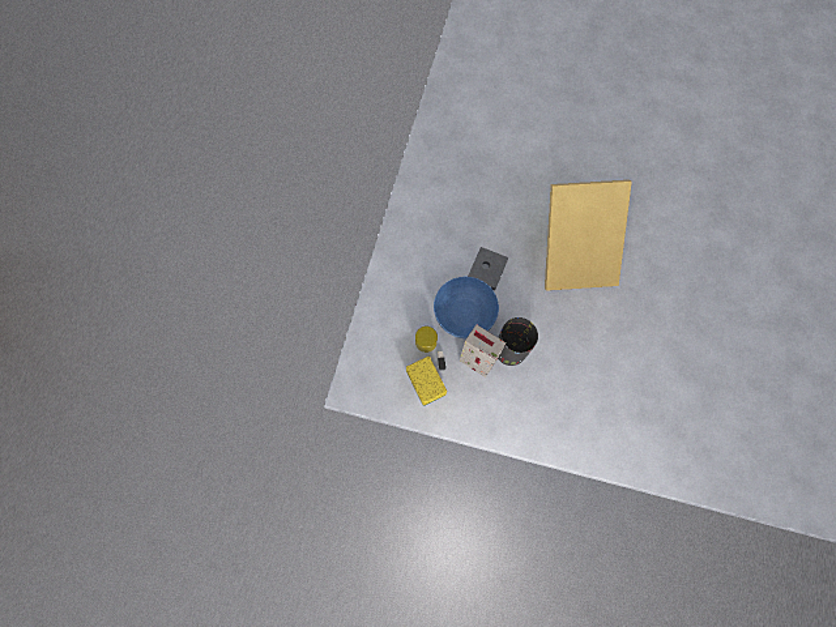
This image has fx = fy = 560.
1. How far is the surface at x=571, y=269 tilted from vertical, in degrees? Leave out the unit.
44
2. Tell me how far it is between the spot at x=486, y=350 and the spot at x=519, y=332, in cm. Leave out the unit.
17.8
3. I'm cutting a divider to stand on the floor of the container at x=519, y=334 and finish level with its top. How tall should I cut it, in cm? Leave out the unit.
11.3
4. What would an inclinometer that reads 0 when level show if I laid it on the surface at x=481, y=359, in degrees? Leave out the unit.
90
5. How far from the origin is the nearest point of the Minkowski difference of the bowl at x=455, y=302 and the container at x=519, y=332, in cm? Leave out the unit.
2.3
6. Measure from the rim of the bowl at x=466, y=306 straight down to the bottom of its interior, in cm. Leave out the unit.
4.7
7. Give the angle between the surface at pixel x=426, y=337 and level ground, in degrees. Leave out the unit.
1
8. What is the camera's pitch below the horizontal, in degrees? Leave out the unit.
71
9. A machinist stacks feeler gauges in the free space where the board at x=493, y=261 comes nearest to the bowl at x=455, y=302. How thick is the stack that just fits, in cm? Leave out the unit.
2.1
